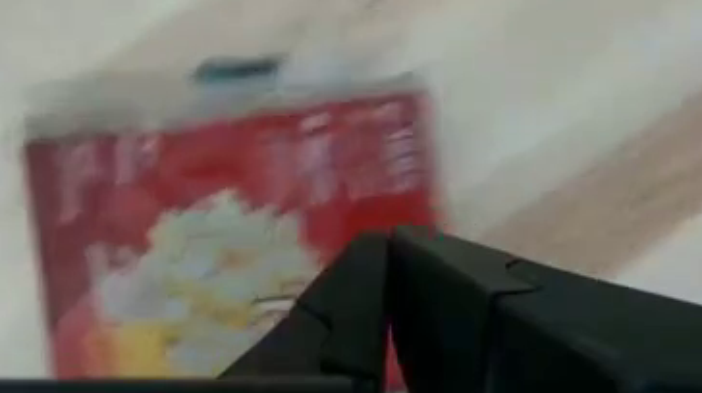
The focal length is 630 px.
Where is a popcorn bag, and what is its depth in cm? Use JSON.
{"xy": [201, 201], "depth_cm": 16.1}
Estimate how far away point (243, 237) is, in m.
0.16
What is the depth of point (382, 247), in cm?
9.6
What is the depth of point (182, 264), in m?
0.16
